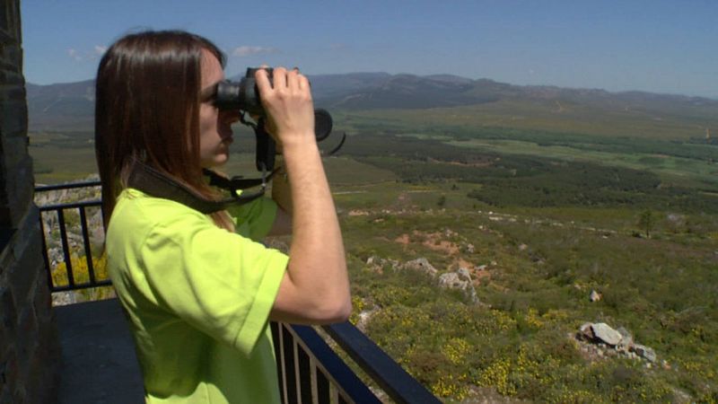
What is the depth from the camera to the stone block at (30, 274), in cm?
194.3
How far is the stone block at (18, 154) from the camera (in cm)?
193.5
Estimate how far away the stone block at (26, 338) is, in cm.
185.7
